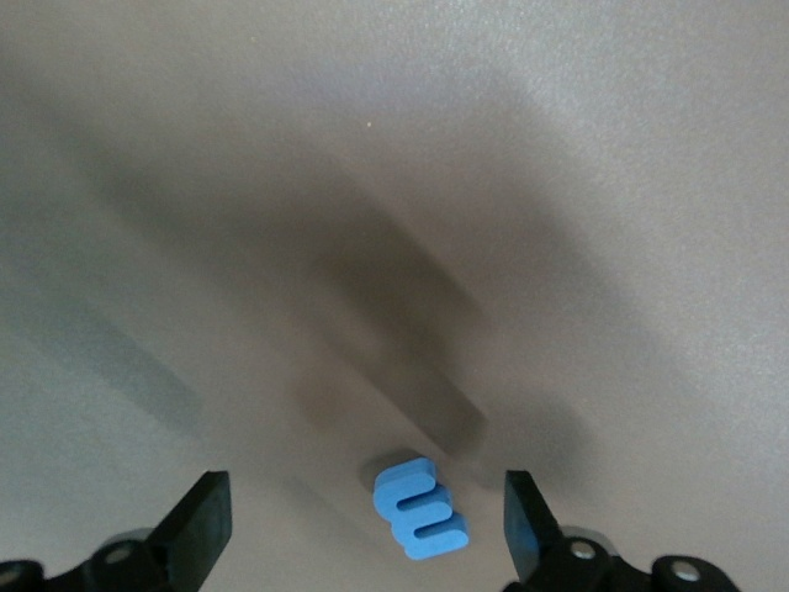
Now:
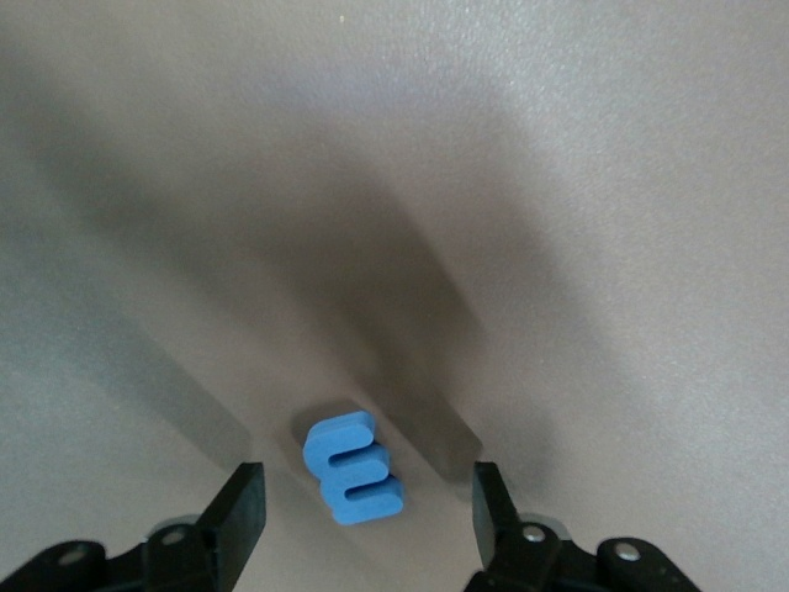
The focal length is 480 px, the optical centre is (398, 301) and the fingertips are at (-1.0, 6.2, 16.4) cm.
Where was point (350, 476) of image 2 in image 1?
[418, 517]
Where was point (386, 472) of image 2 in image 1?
[450, 512]
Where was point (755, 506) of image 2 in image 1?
out of view
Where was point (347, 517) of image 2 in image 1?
[418, 553]
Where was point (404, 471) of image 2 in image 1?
[465, 506]
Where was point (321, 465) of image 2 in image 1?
[390, 510]
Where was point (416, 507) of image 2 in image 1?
[481, 539]
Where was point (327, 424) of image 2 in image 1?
[392, 473]
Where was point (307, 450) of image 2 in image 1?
[377, 497]
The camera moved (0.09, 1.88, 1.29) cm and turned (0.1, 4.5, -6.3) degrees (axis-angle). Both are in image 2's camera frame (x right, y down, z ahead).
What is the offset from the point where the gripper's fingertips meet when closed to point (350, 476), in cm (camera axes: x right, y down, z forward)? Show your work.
Same point in image 1: (418, 517)
Lens distortion: small
With the camera's turn undone = (418, 517) rotated by (-0.1, -4.5, 6.3) degrees = (356, 517)
Shift in y = 517 - 476 = 41 px
Pixels from centre = 517 - 301 = 216 px
Depth = (focal length * move down - pixels from centre * move ahead) / shift = (480 * 1.88 - 216 * 1.29) / 41 = (902.4 - 278.64) / 41 = 623.76 / 41 = 15.2 cm
Right of the camera = (x - centre x) * depth / focal length = (350 - 398) * 15.2 / 480 = -1.5 cm
Down from the camera = (y - centre y) * depth / focal length = (476 - 301) * 15.2 / 480 = 5.5 cm
From the fingertips = (right, down, depth) - fingertips = (-1.5, 5.5, 15.2) - (-1.0, 6.2, 16.4) = (-0.5, -0.7, -1.2) cm
If I closed now, would that point be between the fingertips? yes
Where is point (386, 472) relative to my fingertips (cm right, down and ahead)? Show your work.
Same point in image 1: (450, 512)
Lens distortion: small
With the camera's turn undone = (450, 512) rotated by (-0.1, -4.5, 6.3) degrees = (389, 515)
Shift in y = 515 - 472 = 43 px
Pixels from centre = 515 - 301 = 214 px
Depth = (focal length * move down - pixels from centre * move ahead) / shift = (480 * 1.88 - 214 * 1.29) / 43 = (902.4 - 276.06) / 43 = 626.34 / 43 = 14.6 cm
Right of the camera = (x - centre x) * depth / focal length = (386 - 398) * 14.6 / 480 = -0.4 cm
Down from the camera = (y - centre y) * depth / focal length = (472 - 301) * 14.6 / 480 = 5.2 cm
From the fingertips = (right, down, depth) - fingertips = (-0.4, 5.2, 14.6) - (-1.0, 6.2, 16.4) = (0.6, -1.0, -1.8) cm
If I closed now, would that point be between the fingertips? maybe
